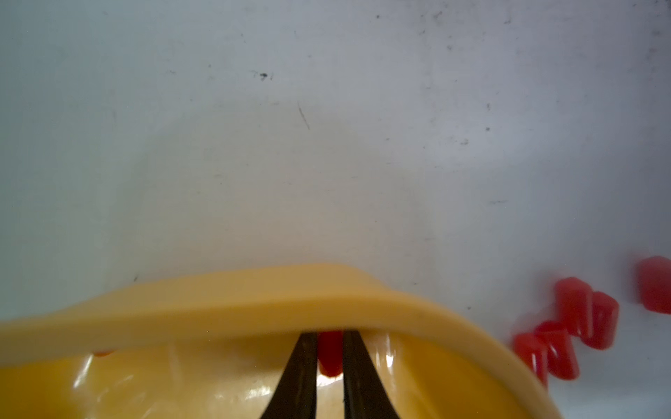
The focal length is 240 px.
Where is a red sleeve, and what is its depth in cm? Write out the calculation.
Location: (330, 358)
Edge pixels: (330, 331), (330, 377)
Apparent span = 377 - 331 = 46 px
Physical span ≈ 1.8 cm
Distance from the camera = focal length · physical span / apparent span = 240 · 1.8 / 46 = 9.4 cm
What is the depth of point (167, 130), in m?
0.10
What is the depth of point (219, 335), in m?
0.10
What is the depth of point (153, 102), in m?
0.10
